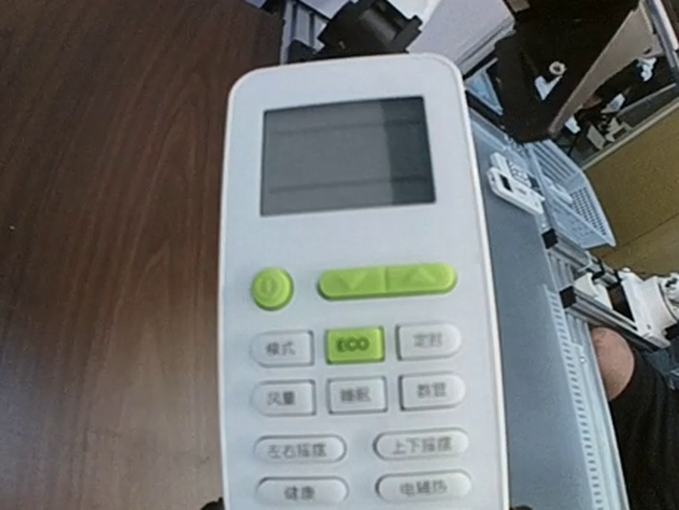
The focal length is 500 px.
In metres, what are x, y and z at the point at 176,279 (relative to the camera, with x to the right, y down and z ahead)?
(-0.117, 0.017, 0.342)

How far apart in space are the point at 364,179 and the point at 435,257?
0.022m

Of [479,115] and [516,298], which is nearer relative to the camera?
[516,298]

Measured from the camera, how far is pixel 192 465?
0.282 meters

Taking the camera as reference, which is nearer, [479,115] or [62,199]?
[62,199]

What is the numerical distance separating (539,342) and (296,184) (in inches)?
23.18

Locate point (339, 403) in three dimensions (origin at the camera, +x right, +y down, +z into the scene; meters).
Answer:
(0.000, 0.027, 0.087)

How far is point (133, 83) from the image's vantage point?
0.401 meters

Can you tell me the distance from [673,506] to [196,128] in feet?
3.163

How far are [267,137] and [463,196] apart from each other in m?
0.044

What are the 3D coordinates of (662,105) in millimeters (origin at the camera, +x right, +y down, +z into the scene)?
(1825, -876, 2334)

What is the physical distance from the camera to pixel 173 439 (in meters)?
0.282

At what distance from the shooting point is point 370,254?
0.095m

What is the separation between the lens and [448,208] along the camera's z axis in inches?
3.80

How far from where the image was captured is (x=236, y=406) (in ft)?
0.295

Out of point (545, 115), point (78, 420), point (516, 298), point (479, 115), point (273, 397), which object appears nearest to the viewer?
point (273, 397)

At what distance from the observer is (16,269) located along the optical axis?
0.269m

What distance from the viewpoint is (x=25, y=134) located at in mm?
313

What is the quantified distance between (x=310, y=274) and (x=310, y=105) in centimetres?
3.9

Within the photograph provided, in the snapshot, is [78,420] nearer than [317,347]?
No

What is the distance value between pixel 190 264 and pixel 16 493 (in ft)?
0.658

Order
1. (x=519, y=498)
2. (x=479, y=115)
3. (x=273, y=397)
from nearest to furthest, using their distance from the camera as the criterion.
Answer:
1. (x=273, y=397)
2. (x=519, y=498)
3. (x=479, y=115)

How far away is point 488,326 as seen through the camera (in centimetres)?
8.9
